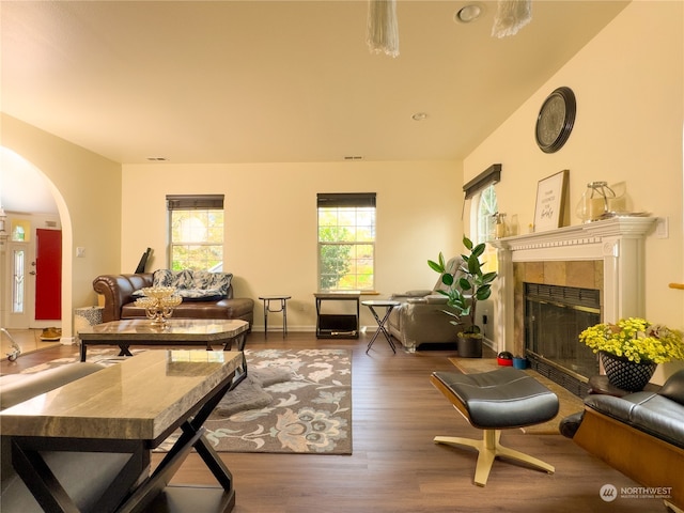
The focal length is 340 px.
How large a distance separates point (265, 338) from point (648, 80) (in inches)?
179

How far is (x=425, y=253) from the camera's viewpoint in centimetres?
531

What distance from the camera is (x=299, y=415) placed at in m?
2.30

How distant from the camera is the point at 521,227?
350 centimetres

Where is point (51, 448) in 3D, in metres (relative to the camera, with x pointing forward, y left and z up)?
(0.73, 0.63, -0.41)

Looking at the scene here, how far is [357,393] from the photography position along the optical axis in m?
2.71

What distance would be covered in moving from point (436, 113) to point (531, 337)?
2.46m

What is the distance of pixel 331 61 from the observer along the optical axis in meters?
2.65

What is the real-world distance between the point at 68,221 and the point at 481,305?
5.53 m

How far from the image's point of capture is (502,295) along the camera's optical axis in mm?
3590

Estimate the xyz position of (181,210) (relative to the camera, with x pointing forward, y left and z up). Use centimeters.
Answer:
(552, 261, 75)

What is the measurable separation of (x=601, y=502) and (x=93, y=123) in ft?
17.2

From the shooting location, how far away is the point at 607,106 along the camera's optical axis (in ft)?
7.55

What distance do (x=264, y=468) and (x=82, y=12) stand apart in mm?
2903

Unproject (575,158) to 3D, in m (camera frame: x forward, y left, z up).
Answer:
(2.65, -1.82, 0.76)

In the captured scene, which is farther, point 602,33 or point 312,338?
point 312,338

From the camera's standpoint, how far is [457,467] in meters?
1.72

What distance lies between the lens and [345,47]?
2.48 meters

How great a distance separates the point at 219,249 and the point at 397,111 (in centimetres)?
355

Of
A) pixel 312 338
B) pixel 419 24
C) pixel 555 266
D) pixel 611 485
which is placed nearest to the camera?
pixel 611 485

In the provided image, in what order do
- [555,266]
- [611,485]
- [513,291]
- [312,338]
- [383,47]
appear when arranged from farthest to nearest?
[312,338]
[513,291]
[555,266]
[611,485]
[383,47]

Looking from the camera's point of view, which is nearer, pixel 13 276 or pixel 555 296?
pixel 555 296

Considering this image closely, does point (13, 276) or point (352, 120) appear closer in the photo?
point (352, 120)
